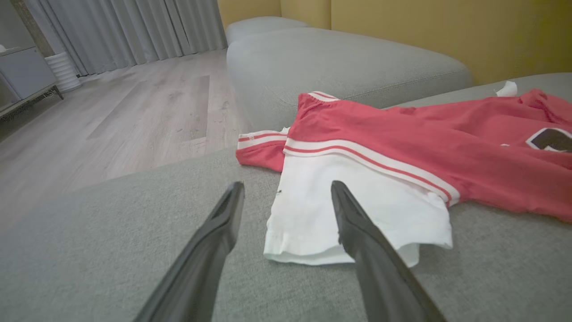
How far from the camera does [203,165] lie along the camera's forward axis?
27.4cm

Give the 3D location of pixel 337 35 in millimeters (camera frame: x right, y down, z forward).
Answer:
(215, -576, 914)

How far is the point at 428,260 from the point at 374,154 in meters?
0.093

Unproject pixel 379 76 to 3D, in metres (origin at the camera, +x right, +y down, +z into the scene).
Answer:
(0.218, -0.223, 0.510)

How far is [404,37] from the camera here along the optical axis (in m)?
0.809

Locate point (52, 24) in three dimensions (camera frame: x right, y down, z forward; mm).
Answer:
(-2723, -1706, 2336)

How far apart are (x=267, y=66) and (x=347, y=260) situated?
0.662 m

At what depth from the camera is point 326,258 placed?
145 millimetres

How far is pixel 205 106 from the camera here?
1.391 m

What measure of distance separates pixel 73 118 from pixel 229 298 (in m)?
2.091

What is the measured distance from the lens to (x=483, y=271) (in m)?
0.126

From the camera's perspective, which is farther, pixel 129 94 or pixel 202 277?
pixel 129 94

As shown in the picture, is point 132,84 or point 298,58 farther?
point 132,84

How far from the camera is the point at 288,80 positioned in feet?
1.792

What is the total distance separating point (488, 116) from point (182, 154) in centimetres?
101.0

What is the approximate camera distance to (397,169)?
0.179 meters

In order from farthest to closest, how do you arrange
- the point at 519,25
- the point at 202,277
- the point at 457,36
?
the point at 457,36
the point at 519,25
the point at 202,277

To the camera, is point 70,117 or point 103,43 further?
point 103,43

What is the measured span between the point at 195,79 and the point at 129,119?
28.78 inches

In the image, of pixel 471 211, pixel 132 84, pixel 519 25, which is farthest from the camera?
pixel 132 84

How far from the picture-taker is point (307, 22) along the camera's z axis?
1603 mm

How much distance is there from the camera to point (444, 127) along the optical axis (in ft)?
0.584

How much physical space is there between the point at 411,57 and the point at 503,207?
1.815 feet
